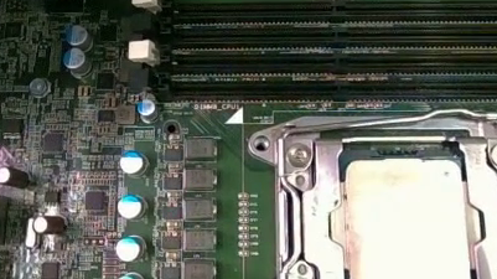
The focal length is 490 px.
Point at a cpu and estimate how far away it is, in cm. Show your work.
Position in the image: (408, 226)
Edge pixels: (345, 226), (467, 226)
Size in the image = 467 - 345 = 122 px
Real size ≈ 4.0 cm
Distance from the camera = focal length · real size / size in the image = 490 · 4.0 / 122 = 16.1 cm
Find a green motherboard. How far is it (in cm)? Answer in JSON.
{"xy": [72, 196], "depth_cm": 17.5}
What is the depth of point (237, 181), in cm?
17.4
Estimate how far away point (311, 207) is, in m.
0.166
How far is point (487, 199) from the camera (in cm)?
16.3
